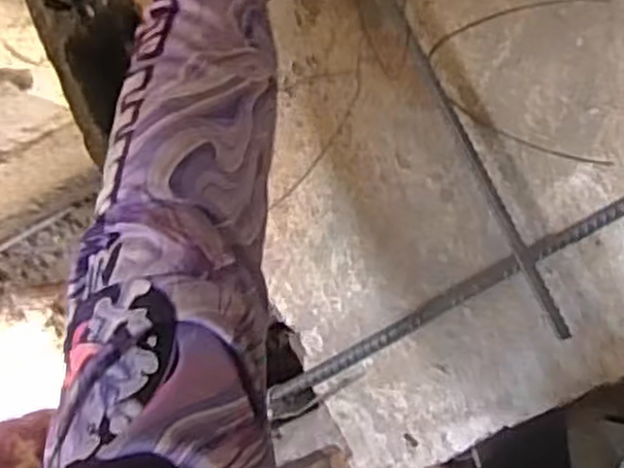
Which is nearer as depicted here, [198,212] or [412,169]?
[198,212]

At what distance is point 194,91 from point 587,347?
0.989 ft

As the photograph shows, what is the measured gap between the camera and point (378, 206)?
0.54 meters

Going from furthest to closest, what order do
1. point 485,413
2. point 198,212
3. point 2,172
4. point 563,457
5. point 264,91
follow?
point 2,172 → point 563,457 → point 485,413 → point 264,91 → point 198,212

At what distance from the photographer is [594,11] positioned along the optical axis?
1.643 feet

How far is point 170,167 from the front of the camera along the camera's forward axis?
0.37m

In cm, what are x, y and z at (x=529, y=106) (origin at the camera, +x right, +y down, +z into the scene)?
(15.0, -8.8, 50.9)

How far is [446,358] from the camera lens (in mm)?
520

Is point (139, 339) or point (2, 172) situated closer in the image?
point (139, 339)

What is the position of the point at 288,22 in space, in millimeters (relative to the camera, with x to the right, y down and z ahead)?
(-16, -153, 557)

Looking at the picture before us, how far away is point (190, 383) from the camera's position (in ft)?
1.03

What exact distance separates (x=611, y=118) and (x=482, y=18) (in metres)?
0.11

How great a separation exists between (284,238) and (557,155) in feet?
0.67

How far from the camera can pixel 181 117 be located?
393 millimetres

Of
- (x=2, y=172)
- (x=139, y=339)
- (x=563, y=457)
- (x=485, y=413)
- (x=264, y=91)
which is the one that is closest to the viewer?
(x=139, y=339)

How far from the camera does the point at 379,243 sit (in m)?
0.54

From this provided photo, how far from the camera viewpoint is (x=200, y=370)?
0.32 metres

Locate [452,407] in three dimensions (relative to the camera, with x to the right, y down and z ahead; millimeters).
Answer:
(99, 123, 521)

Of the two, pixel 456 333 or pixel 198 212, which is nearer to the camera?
pixel 198 212

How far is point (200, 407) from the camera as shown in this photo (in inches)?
12.18

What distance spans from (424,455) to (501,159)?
21.5cm

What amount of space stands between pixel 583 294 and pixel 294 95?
0.25 meters
